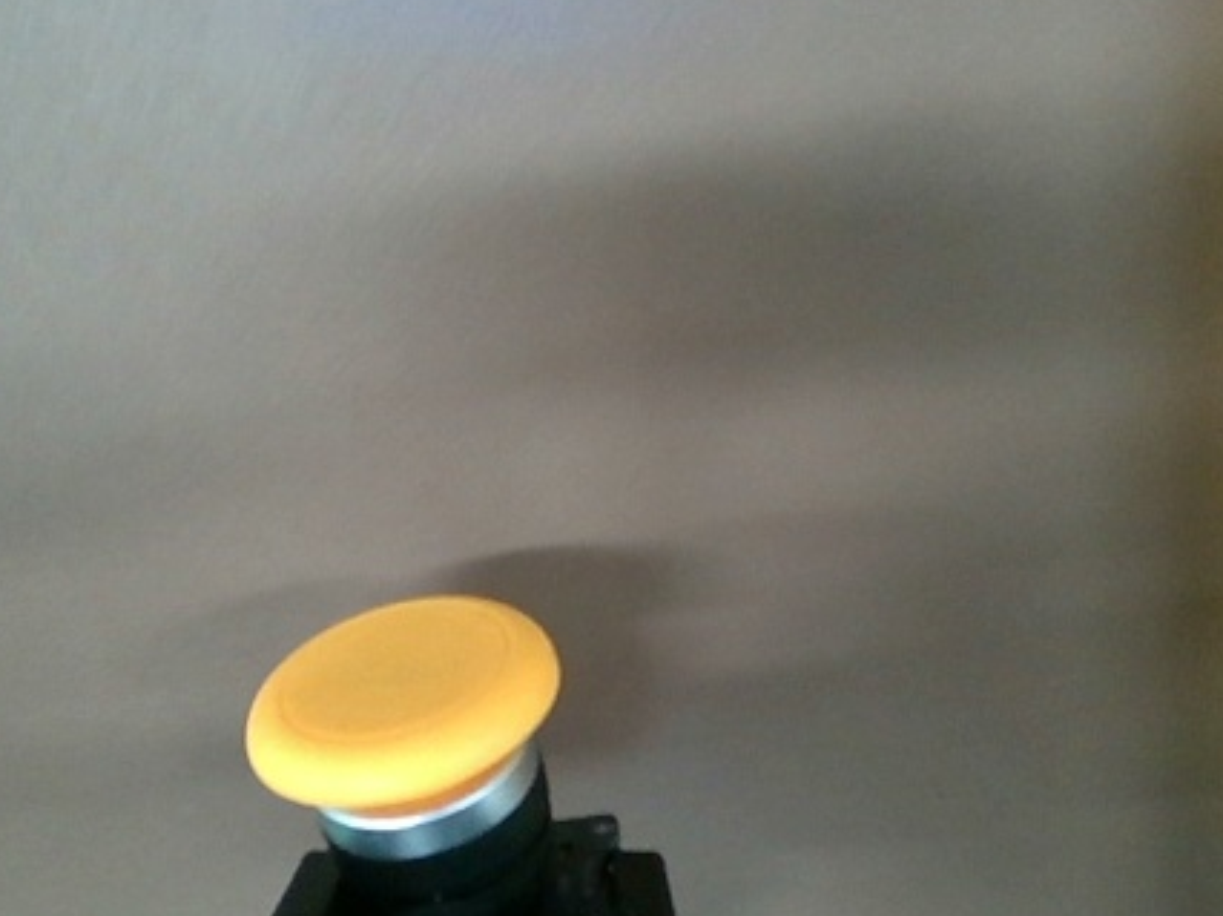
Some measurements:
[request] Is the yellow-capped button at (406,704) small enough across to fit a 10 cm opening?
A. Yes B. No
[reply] A
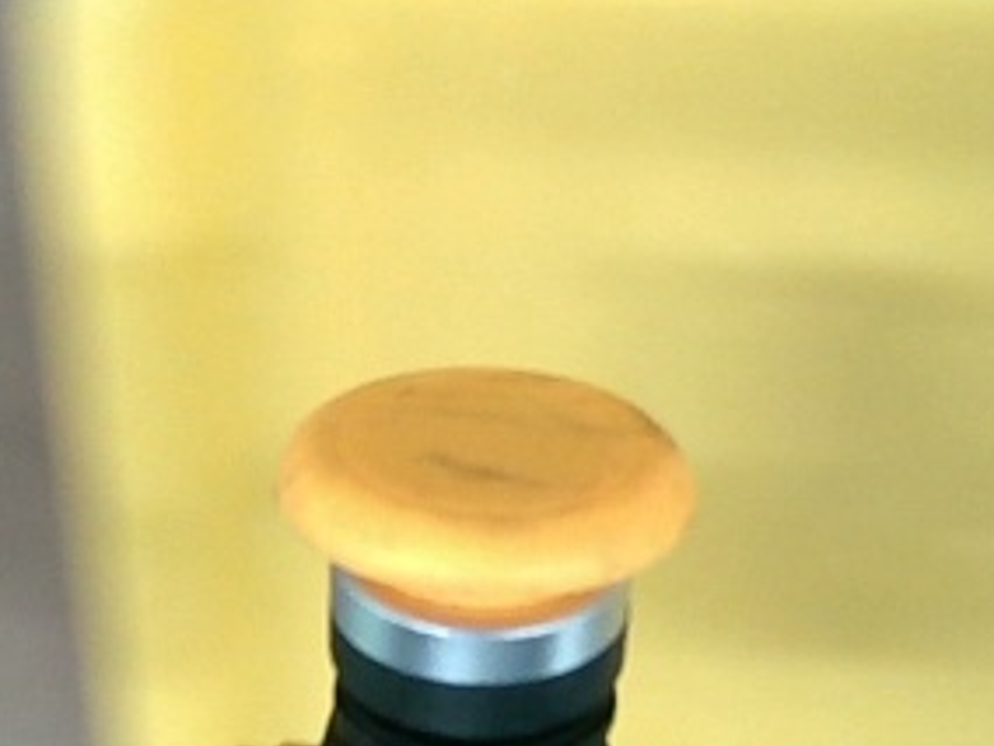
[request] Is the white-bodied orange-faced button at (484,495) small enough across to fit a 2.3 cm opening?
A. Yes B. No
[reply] B
